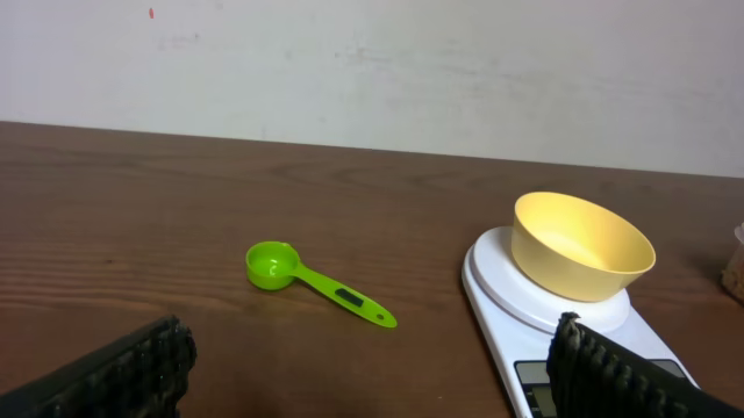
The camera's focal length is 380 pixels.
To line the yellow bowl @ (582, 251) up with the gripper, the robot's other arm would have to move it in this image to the left.
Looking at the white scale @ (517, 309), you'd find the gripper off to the left in this shot.
